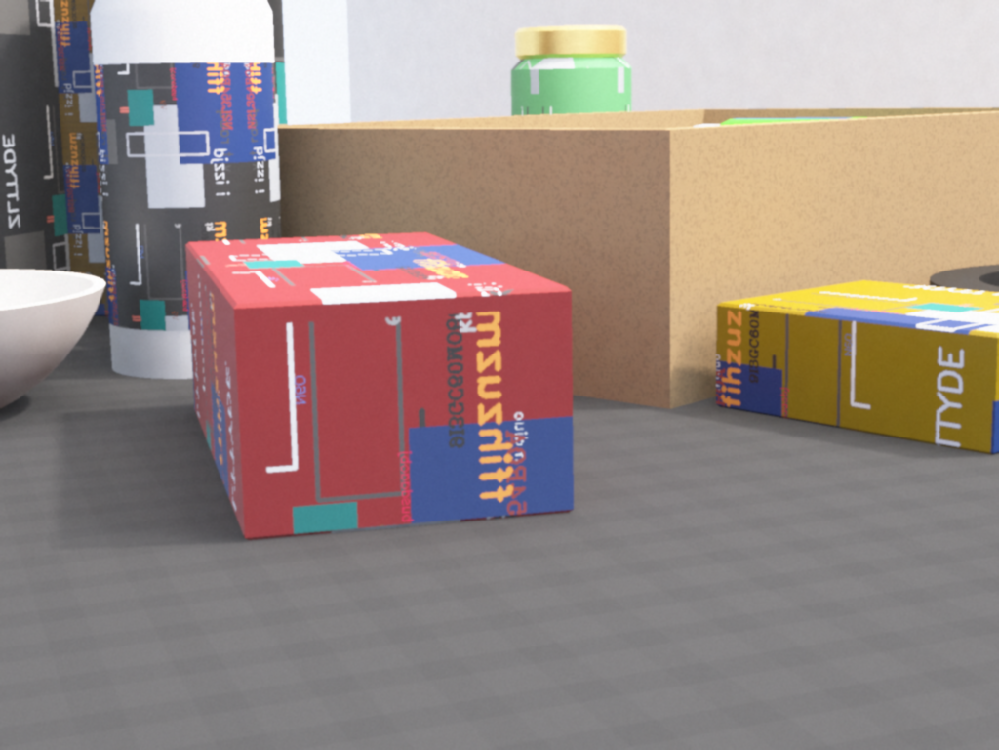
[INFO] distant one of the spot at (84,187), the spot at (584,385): The spot at (84,187).
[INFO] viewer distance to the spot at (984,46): 141 inches.
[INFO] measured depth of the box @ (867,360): 16 inches.
